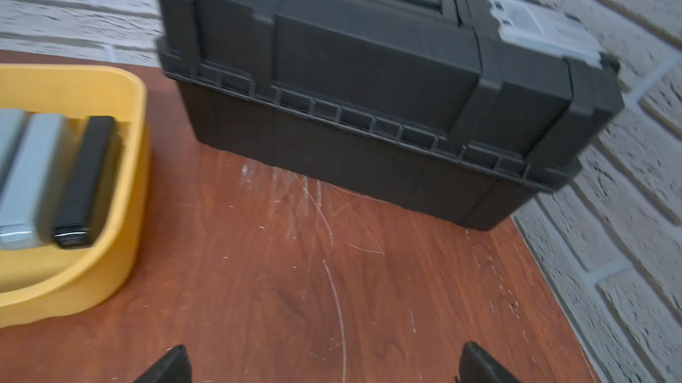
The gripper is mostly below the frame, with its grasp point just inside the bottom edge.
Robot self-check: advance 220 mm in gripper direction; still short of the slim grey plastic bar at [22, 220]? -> No
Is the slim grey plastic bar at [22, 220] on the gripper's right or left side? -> left
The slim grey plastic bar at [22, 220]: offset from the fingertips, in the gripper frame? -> Left: 258 mm / down: 24 mm / forward: 133 mm
